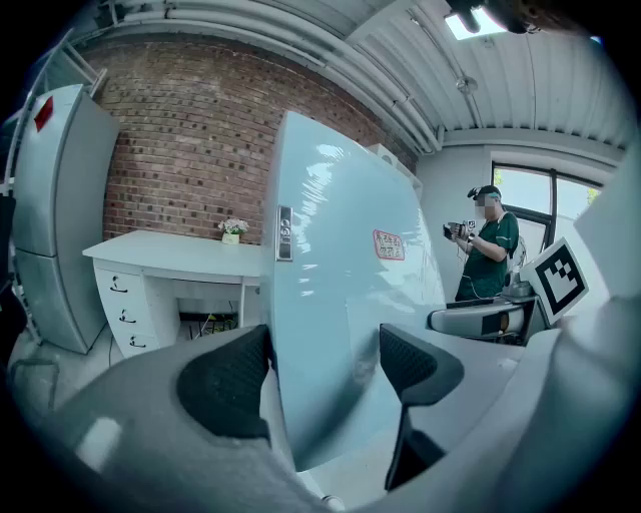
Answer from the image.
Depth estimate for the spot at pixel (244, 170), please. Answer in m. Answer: 0.989 m.
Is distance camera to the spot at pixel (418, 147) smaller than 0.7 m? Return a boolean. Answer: False
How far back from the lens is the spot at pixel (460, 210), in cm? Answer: 157.0 cm.
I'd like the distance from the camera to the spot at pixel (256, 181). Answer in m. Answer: 1.061 m.
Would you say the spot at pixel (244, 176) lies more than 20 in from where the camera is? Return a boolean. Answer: True
